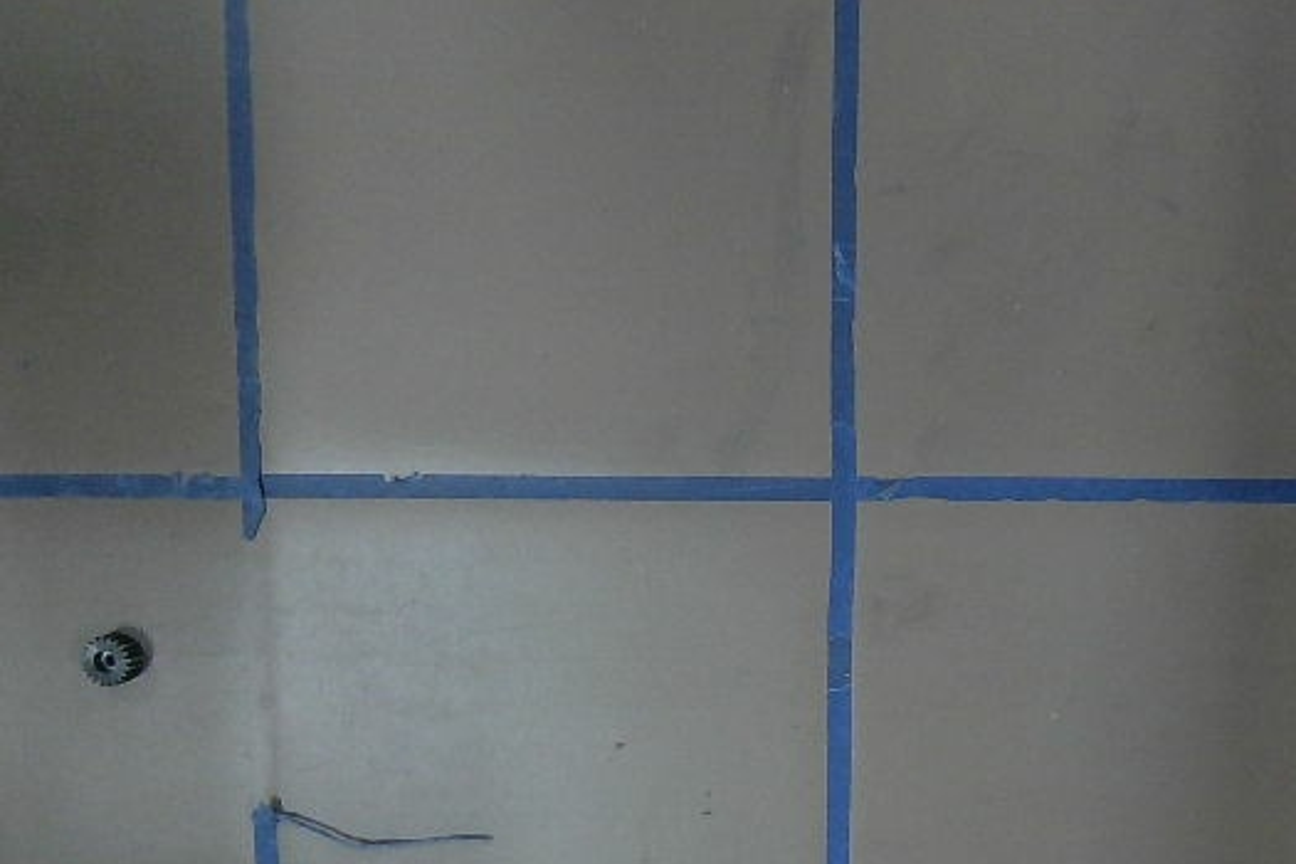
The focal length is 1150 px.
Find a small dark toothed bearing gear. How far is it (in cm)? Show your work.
Location: (117, 655)
Edge pixels: (82, 657), (146, 657)
Size in pixels = 146 - 82 = 64 px
Actual size: about 2.5 cm
Distance from the camera = focal length * actual size / size in pixels = 1150 * 2.5 / 64 = 44.9 cm
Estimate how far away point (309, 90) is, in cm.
45.8
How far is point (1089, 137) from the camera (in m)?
0.458
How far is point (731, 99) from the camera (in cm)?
45.7
